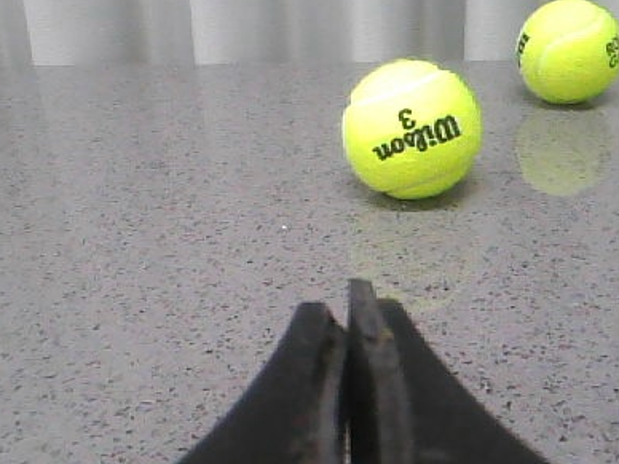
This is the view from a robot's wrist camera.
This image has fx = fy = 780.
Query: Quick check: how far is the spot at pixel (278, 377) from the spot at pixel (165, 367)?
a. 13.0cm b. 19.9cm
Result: b
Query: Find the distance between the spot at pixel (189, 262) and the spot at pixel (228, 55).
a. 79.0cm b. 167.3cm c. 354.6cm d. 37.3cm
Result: d
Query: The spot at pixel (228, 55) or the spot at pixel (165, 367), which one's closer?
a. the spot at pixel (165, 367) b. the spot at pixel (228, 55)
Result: a
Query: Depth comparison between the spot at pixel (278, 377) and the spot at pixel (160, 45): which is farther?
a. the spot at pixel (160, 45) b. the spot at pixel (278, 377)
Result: a
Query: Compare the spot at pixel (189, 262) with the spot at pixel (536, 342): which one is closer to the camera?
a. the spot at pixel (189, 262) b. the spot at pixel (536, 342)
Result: b
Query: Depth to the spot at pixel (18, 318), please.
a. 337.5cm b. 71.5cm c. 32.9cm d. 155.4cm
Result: c
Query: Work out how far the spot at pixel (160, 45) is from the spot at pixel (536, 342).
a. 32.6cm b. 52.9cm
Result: b
